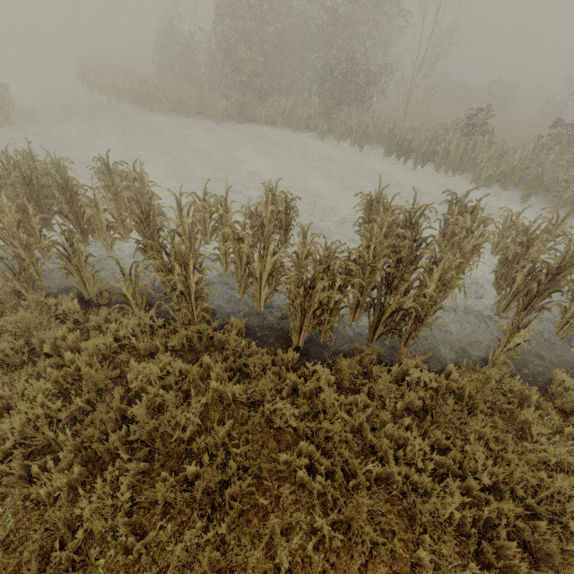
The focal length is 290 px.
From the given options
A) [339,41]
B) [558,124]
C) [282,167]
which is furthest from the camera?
[339,41]

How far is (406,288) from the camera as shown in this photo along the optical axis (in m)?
5.01

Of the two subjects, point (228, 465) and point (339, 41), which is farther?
point (339, 41)

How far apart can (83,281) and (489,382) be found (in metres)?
7.50

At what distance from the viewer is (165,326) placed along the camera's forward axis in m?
5.55

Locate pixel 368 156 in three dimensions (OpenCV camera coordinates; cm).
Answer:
(467, -751, 1652)

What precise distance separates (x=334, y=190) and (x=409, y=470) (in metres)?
10.6

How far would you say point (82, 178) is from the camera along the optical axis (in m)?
11.2

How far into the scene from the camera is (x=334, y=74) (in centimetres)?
1881

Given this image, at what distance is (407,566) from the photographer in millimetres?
3172

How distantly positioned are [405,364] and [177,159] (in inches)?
539

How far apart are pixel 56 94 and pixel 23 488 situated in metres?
31.6

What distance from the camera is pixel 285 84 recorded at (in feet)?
74.5

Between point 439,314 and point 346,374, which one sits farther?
point 439,314

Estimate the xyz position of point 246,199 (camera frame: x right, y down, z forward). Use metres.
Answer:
(-1.53, -3.28, 10.78)

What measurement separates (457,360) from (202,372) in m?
4.74

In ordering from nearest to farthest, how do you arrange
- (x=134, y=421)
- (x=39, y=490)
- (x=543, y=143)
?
(x=39, y=490)
(x=134, y=421)
(x=543, y=143)

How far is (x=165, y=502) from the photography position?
3.44 m

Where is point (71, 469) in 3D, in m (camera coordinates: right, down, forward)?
(-2.51, 2.12, 3.34)

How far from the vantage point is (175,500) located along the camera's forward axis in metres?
3.28

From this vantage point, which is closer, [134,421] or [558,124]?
[134,421]

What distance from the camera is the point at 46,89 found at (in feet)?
83.6
